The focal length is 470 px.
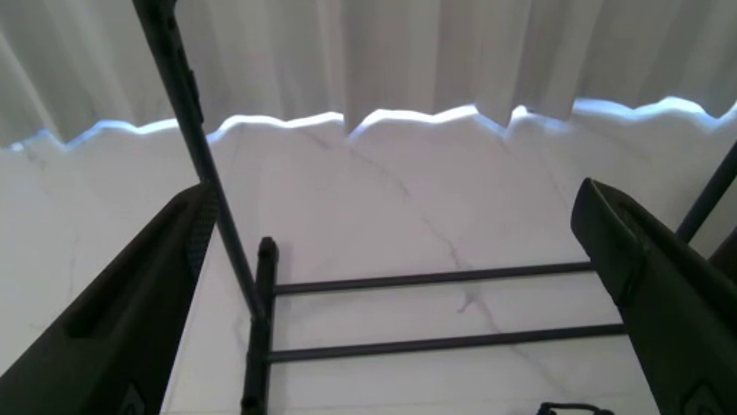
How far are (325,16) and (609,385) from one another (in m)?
0.97

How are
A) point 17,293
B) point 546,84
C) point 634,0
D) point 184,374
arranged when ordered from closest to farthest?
point 184,374, point 17,293, point 634,0, point 546,84

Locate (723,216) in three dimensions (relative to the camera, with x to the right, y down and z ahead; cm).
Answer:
(79.5, 1.9, 105.1)

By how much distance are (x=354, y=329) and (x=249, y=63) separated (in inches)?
30.34

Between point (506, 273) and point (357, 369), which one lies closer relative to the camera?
point (357, 369)

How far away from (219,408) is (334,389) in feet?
0.63

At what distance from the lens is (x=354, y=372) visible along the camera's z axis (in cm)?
80.5

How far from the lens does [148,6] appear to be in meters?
0.38

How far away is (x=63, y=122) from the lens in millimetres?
1260

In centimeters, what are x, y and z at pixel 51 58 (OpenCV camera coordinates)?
(-81.9, -38.6, 117.1)

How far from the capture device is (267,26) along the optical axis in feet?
3.76

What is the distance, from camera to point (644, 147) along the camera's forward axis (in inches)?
49.25

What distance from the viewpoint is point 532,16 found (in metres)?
1.13

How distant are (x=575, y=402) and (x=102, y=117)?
1371mm

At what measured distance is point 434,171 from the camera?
1191 millimetres

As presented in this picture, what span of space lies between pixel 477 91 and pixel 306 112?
48.6 centimetres

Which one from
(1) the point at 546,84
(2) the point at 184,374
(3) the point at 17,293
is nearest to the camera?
(2) the point at 184,374

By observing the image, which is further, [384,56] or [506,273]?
[384,56]

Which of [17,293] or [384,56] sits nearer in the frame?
[17,293]

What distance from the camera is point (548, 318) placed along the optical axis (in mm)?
875

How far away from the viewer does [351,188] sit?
114.6cm

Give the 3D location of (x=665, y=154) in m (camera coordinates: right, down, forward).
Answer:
(0.777, -0.139, 1.224)

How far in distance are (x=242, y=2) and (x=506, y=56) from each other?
26.38 inches
